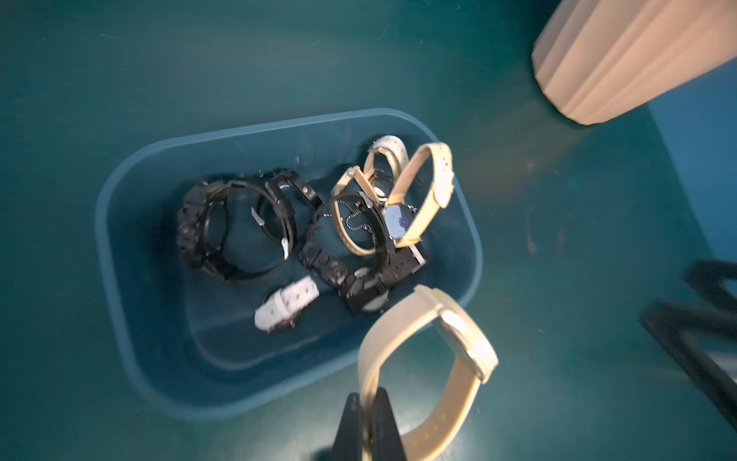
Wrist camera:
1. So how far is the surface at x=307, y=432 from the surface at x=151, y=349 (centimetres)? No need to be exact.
13 cm.
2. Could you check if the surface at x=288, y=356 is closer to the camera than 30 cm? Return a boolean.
True
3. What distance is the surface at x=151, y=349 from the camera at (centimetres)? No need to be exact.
15 cm.
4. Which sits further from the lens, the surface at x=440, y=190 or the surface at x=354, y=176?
The surface at x=354, y=176.
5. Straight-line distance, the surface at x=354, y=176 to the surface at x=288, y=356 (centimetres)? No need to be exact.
15 cm.
